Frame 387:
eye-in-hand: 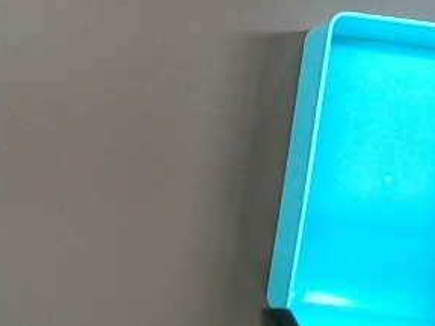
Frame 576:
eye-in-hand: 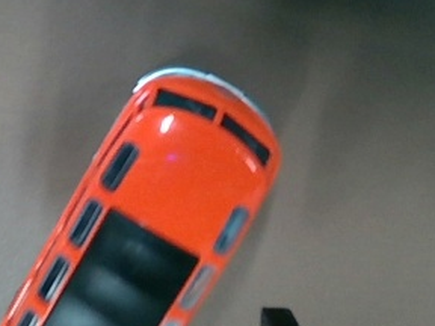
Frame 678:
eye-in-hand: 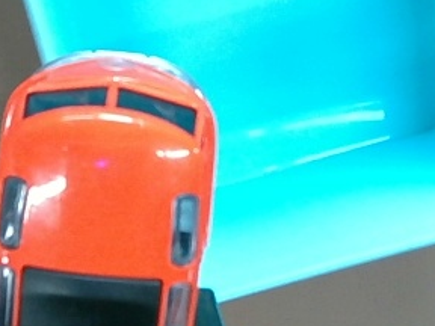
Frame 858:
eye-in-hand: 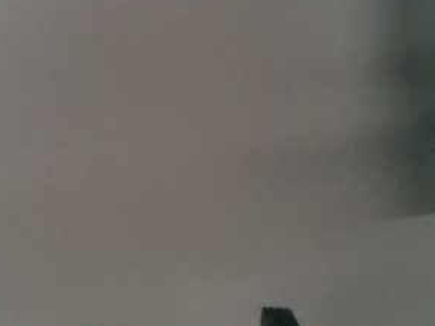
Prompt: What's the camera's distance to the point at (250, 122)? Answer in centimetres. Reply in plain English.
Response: Somewhere near 59.2 cm.

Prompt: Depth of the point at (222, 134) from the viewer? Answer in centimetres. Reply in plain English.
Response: Roughly 59.4 cm.

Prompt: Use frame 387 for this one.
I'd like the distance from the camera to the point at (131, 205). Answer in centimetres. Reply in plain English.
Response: Around 62.9 cm.

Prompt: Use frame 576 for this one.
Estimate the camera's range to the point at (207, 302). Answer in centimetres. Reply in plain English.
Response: It's 21.9 cm away.

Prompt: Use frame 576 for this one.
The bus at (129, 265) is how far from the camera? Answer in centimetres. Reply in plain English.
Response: About 15.9 cm.

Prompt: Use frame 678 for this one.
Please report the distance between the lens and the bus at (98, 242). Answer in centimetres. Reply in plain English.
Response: 11.2 cm, roughly.

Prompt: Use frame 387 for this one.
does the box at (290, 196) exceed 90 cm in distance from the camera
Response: No

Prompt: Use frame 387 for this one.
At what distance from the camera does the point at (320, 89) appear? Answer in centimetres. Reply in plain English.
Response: It's 53.9 cm away.

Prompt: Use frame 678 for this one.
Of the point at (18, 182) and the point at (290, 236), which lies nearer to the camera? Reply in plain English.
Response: The point at (18, 182) is the nearer one.

